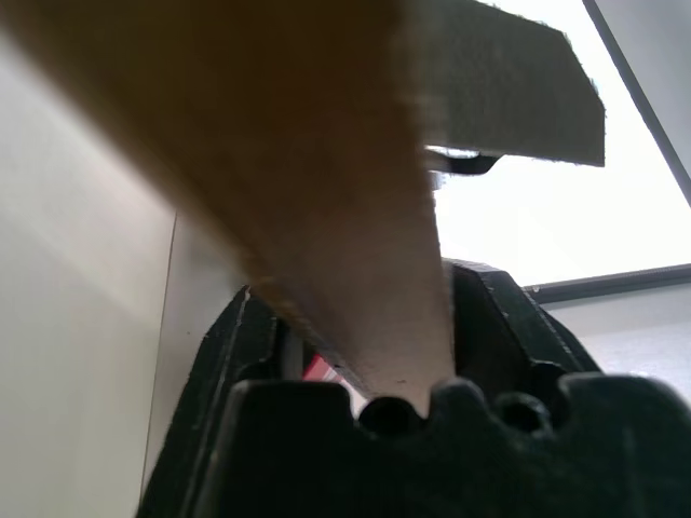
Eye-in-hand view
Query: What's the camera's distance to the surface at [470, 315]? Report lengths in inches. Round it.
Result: 3
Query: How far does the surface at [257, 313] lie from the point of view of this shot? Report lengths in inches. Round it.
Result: 3
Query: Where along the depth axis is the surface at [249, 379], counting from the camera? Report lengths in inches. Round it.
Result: 3
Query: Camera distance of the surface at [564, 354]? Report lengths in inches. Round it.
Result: 3
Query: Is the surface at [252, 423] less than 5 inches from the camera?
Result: Yes.
